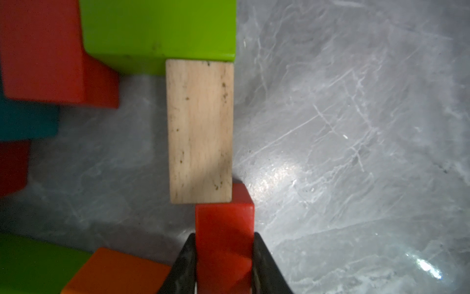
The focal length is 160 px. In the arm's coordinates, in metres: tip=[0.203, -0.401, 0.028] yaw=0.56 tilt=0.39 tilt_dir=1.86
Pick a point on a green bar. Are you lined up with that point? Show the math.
Green bar: at (159, 30)
Going straight down, the gripper lands at: (229, 240)
Offset right in the picture ≈ -0.030 m
Offset up in the picture ≈ 0.098 m
Picture right, in the arm's axes = (cos(yaw), sin(yaw)) = (cos(0.56), sin(0.56)) = (0.847, 0.531)
Picture up, in the arm's axes = (-sin(yaw), cos(yaw)) = (-0.531, 0.847)
Move = offset right × picture right + offset up × picture up = -0.030 × (0.847, 0.531) + 0.098 × (-0.531, 0.847) = (-0.077, 0.067) m
Goal = tip + move = (0.203, -0.401) + (-0.077, 0.067) = (0.126, -0.334) m
Distance to move = √((-0.077)² + 0.067²) = 0.102 m
Lined up (within 0.02 m)? 0.102 ≥ 0.02, so no
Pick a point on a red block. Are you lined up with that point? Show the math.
Red block: at (225, 218)
Going straight down, the gripper lands at: (229, 240)
Offset right in the picture ≈ -0.004 m
Offset up in the picture ≈ 0.020 m
Picture right, in the arm's axes = (cos(yaw), sin(yaw)) = (cos(0.56), sin(0.56)) = (0.847, 0.531)
Picture up, in the arm's axes = (-sin(yaw), cos(yaw)) = (-0.531, 0.847)
Move = offset right × picture right + offset up × picture up = -0.004 × (0.847, 0.531) + 0.020 × (-0.531, 0.847) = (-0.014, 0.015) m
Goal = tip + move = (0.203, -0.401) + (-0.014, 0.015) = (0.189, -0.386) m
Distance to move = √((-0.014)² + 0.015²) = 0.021 m
Lined up (within 0.02 m)? 0.021 ≥ 0.02, so no
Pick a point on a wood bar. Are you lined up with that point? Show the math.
Wood bar: at (200, 132)
Going straight down, the gripper lands at: (229, 240)
Offset right in the picture ≈ -0.014 m
Offset up in the picture ≈ 0.058 m
Picture right, in the arm's axes = (cos(yaw), sin(yaw)) = (cos(0.56), sin(0.56)) = (0.847, 0.531)
Picture up, in the arm's axes = (-sin(yaw), cos(yaw)) = (-0.531, 0.847)
Move = offset right × picture right + offset up × picture up = -0.014 × (0.847, 0.531) + 0.058 × (-0.531, 0.847) = (-0.043, 0.042) m
Goal = tip + move = (0.203, -0.401) + (-0.043, 0.042) = (0.160, -0.359) m
Distance to move = √((-0.043)² + 0.042²) = 0.060 m
Lined up (within 0.02 m)? 0.060 ≥ 0.02, so no
